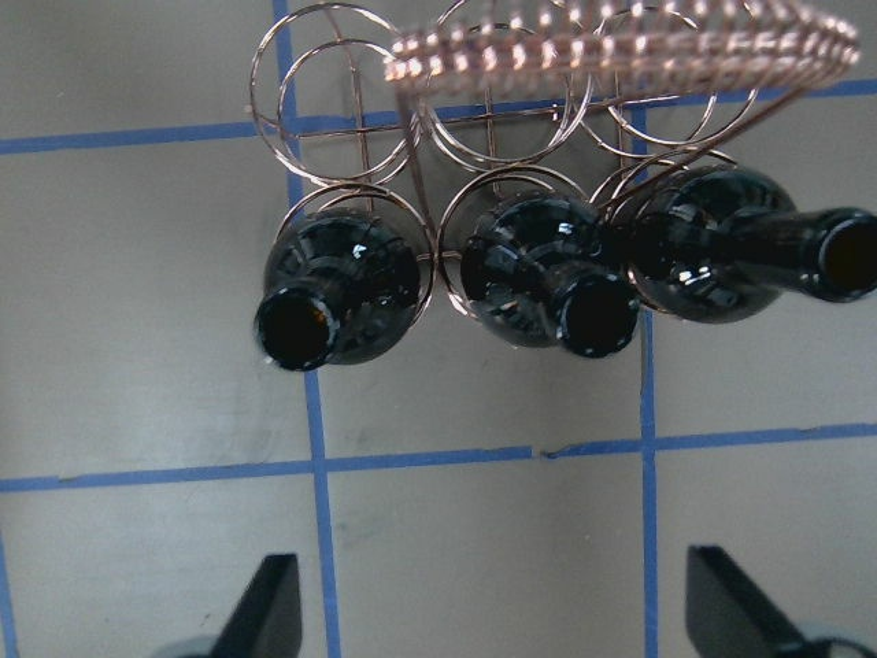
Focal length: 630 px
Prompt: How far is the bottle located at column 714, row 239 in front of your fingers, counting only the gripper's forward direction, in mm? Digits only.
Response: 109

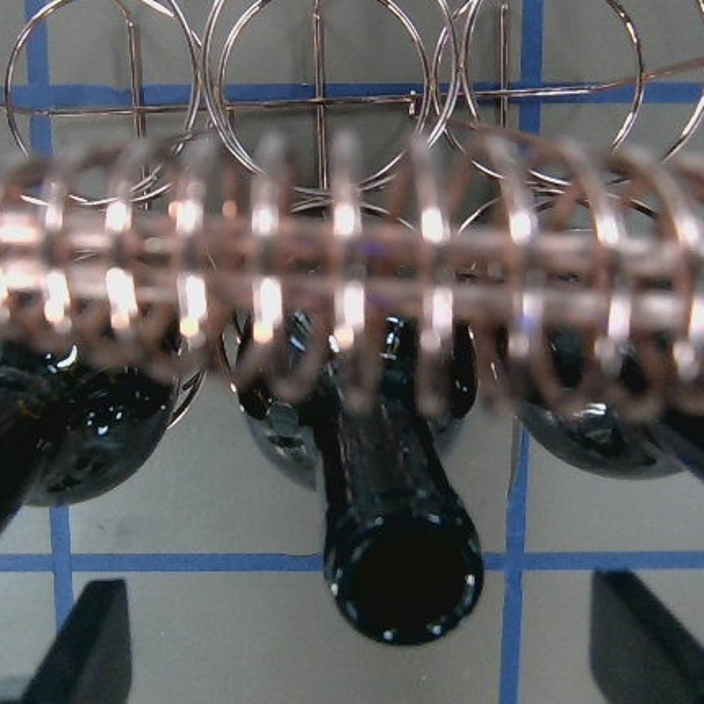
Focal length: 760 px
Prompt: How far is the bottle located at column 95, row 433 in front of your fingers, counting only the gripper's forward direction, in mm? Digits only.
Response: 45

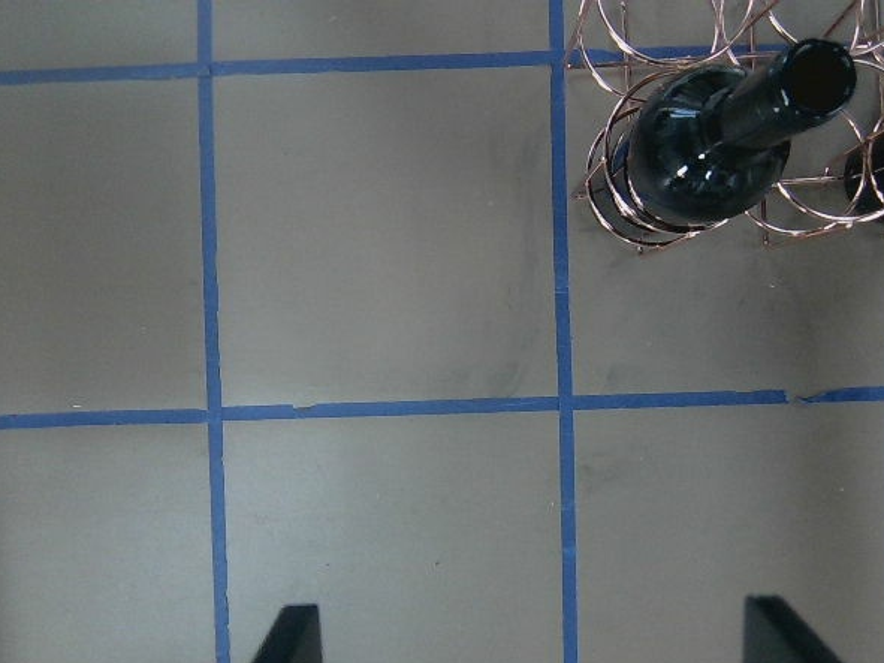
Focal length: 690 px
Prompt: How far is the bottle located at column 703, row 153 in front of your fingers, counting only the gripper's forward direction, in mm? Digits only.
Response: 149

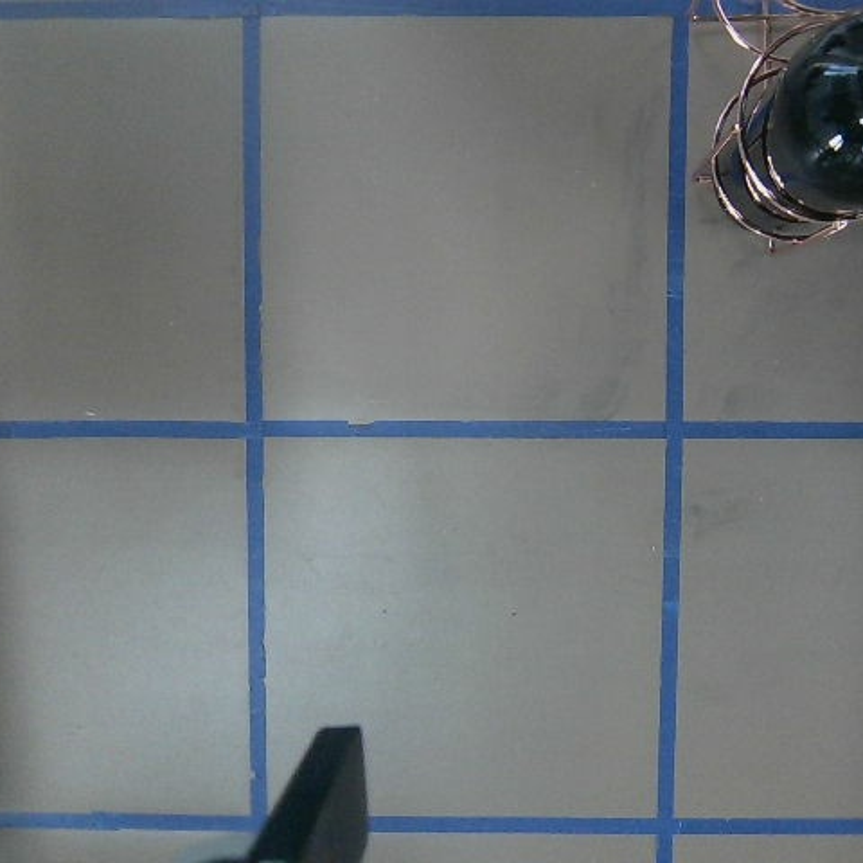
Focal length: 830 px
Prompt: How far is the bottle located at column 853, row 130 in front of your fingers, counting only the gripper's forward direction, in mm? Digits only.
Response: 154

